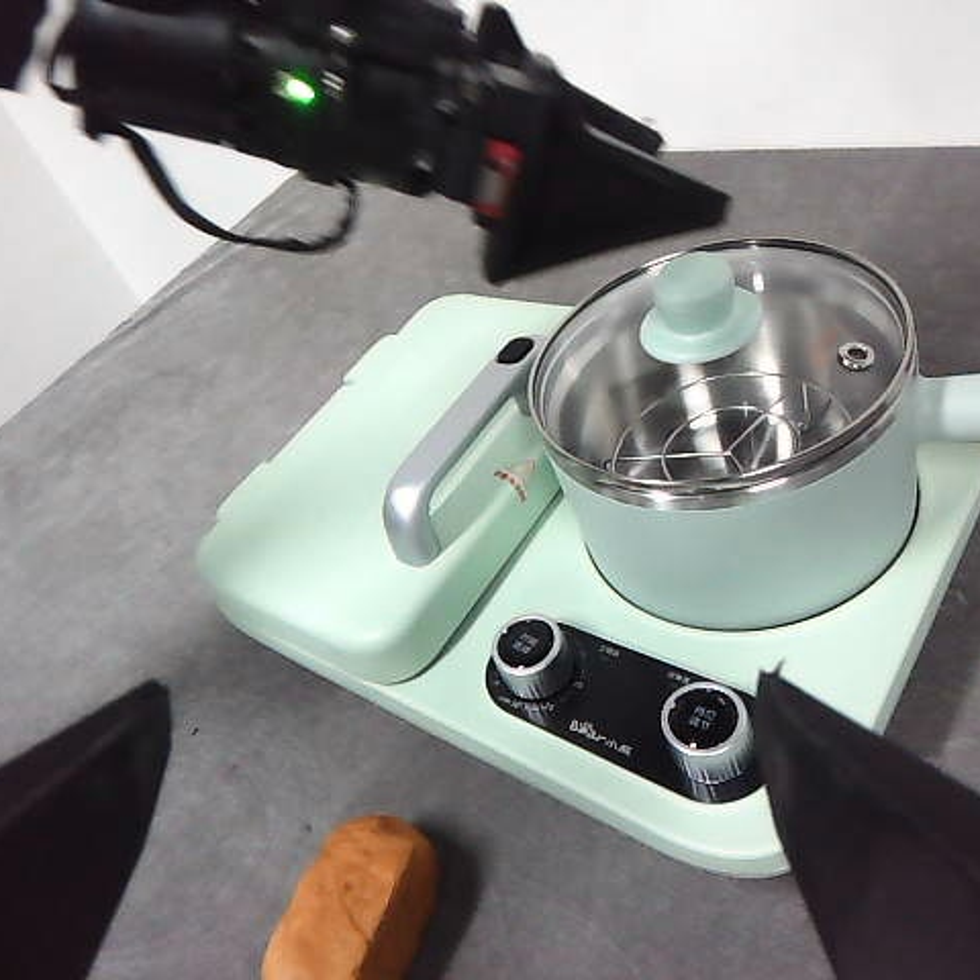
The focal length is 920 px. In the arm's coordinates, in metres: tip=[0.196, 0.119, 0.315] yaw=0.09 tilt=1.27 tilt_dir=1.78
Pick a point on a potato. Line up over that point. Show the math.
Potato: pixel (356, 901)
Spot straight below the gripper: below the picture
Gap right in the picture ~ -0.141 m
Gap up in the picture ~ 0.110 m
Picture right, in the arm's axes = (cos(yaw), sin(yaw)) = (cos(0.09), sin(0.09)) = (0.996, 0.090)
Picture up, in the arm's axes = (-sin(yaw), cos(yaw)) = (-0.090, 0.996)
Move = gap right * picture right + gap up * picture up = -0.141 * (0.996, 0.090) + 0.110 * (-0.090, 0.996) = (-0.150, 0.097) m
New position = tip + move = (0.196, 0.119) + (-0.150, 0.097) = (0.046, 0.216) m
Length of the move = sqrt((-0.150)**2 + 0.097**2) = 0.179 m
Lined up before the move (within 0.02 m)? 0.179 >= 0.02, so no
